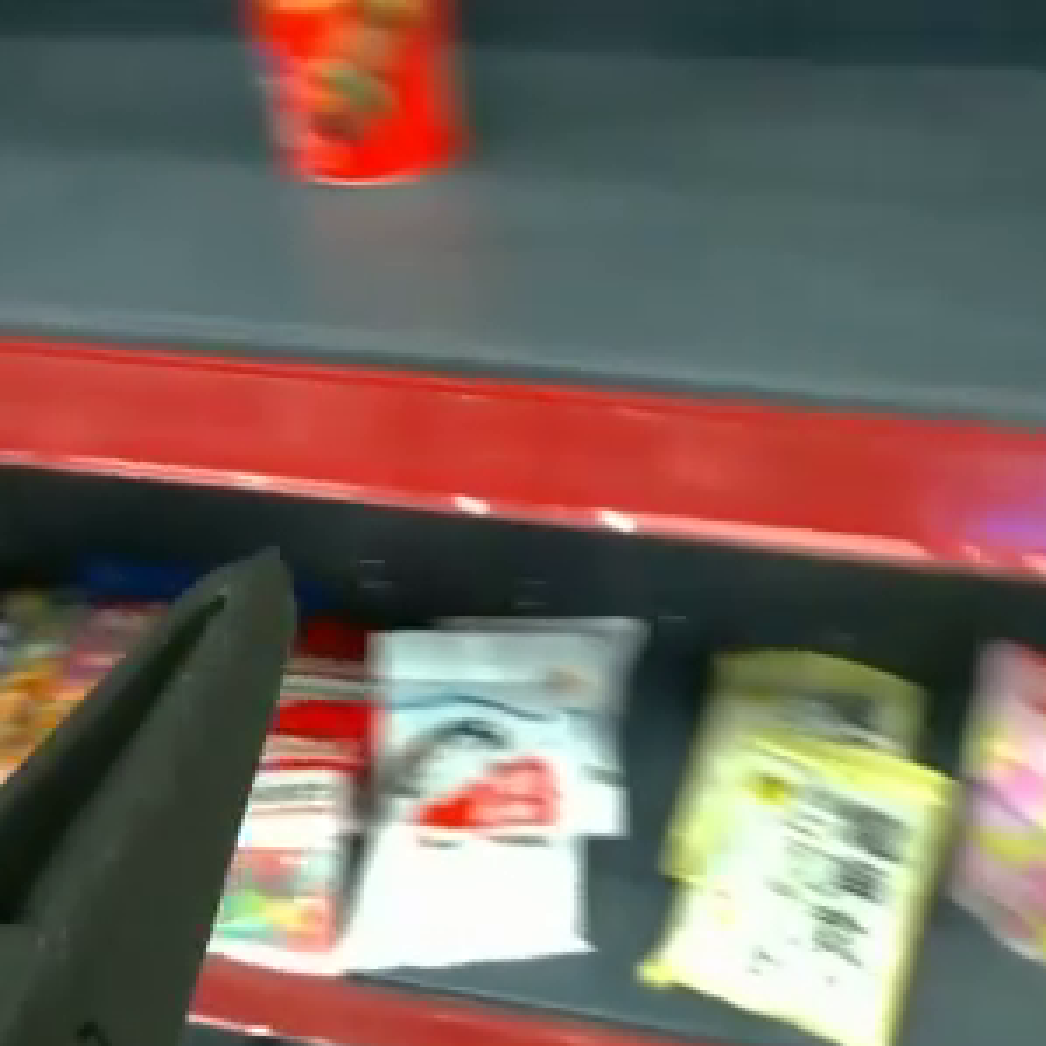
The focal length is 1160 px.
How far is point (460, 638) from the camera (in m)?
0.76
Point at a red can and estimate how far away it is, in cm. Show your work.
Position in the image: (358, 54)
Edge pixels: (267, 90), (456, 90)
Span in pixels = 456 − 267 = 189 px
Physical span ≈ 7.1 cm
Depth = focal length × physical span ÷ span in pixels = 1160 × 7.1 ÷ 189 = 43.6 cm
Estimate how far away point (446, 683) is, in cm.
74.6
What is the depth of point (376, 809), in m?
0.71
